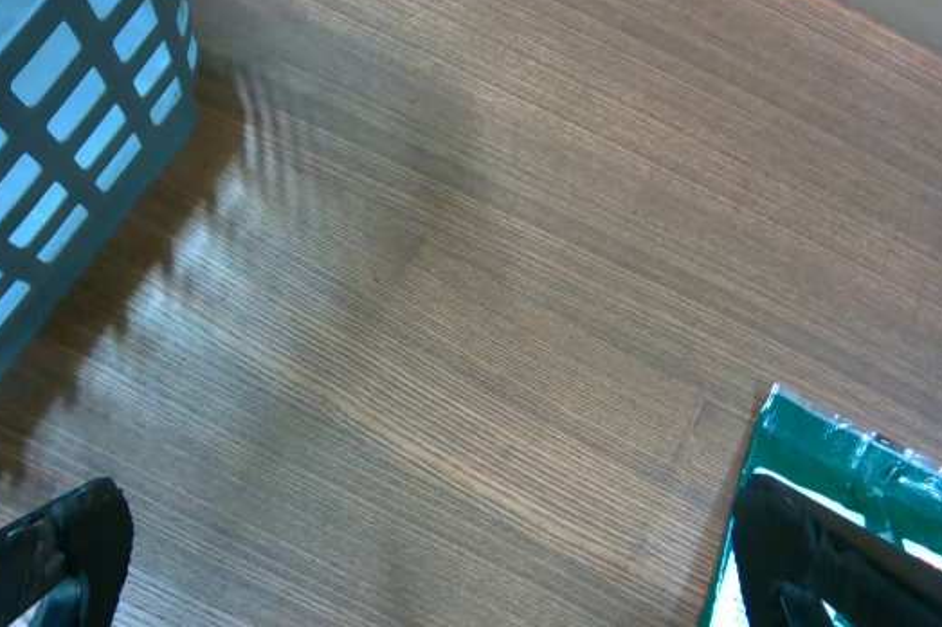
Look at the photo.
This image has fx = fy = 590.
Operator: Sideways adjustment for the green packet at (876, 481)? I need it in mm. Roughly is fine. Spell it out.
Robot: Two hundred twenty-four millimetres to the right
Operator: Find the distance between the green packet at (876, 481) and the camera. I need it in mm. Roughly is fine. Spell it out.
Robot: Two hundred ninety-three millimetres
